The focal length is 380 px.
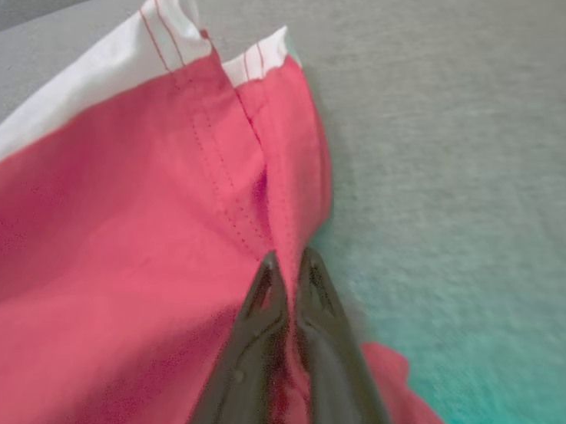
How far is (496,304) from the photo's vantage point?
81 millimetres

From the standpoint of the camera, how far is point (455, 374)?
75mm

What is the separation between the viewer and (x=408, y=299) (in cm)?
8.4

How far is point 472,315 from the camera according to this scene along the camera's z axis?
81 mm
